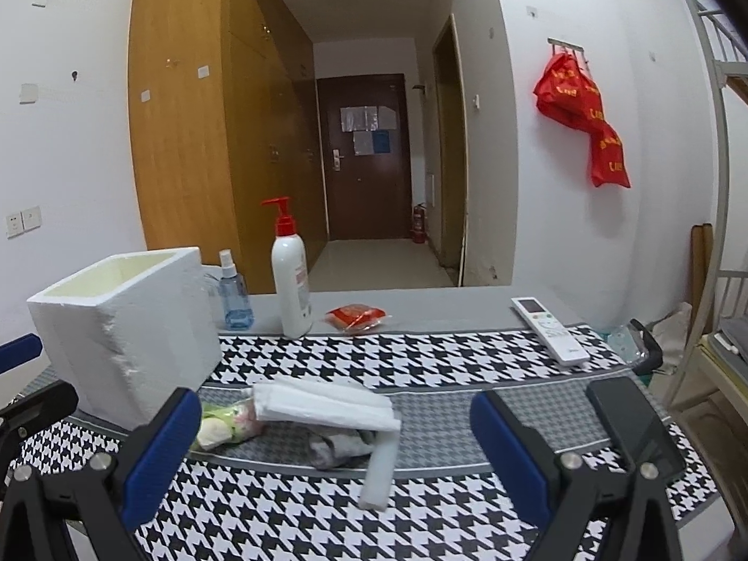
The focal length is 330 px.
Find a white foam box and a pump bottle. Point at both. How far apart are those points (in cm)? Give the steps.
White foam box: at (127, 329), depth ≈ 25.7 cm
Pump bottle: at (290, 287), depth ≈ 44.4 cm
Difference across the image ≈ 13.9 cm
Depth difference = 44.4 − 25.7 = 18.7 cm
Total distance = √(difference across the image² + depth difference²) = √(13.9² + 18.7²) = 23.3 cm
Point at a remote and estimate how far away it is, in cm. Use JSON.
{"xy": [550, 329], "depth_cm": 38.6}
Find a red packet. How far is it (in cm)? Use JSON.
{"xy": [356, 317], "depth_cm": 46.9}
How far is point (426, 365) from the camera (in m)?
0.39
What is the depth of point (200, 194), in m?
1.44
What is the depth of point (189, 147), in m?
1.35
